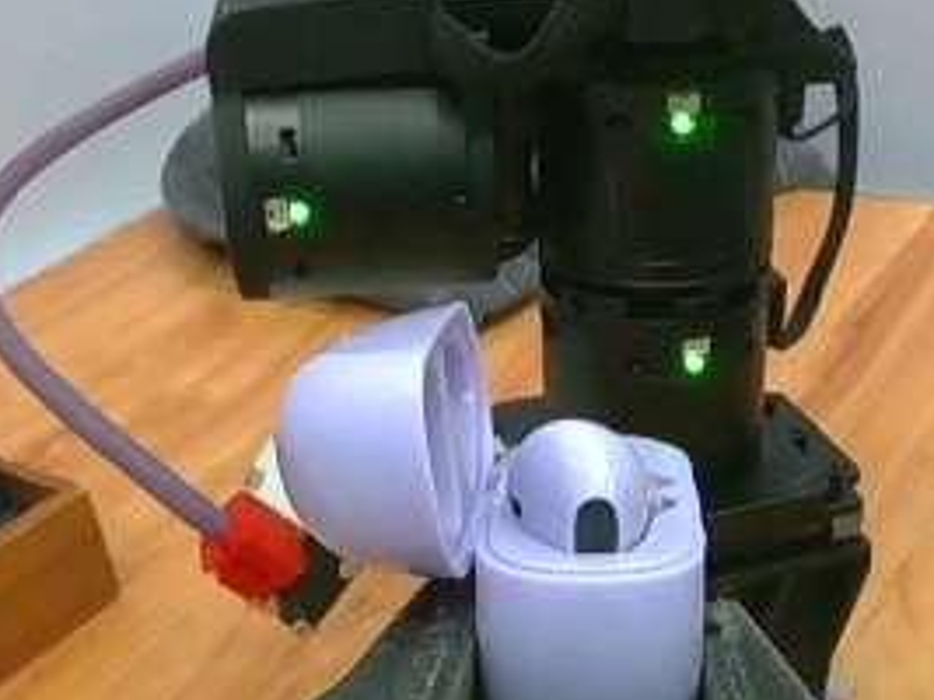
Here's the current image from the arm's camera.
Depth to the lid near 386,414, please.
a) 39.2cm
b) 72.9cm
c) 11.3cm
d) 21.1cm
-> c
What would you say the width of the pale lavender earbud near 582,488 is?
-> 1.3cm
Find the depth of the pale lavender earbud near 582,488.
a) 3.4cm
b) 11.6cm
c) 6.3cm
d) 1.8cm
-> b
